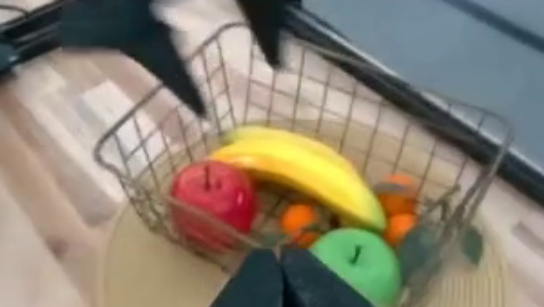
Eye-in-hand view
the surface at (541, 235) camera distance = 59.1 cm
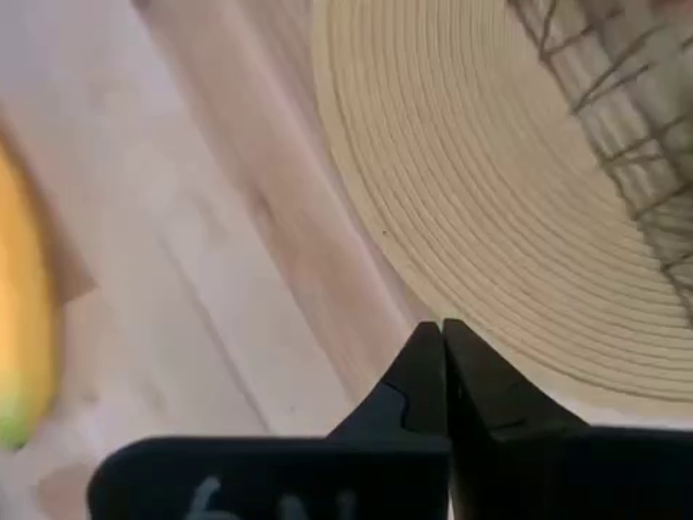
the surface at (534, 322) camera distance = 22.3 cm
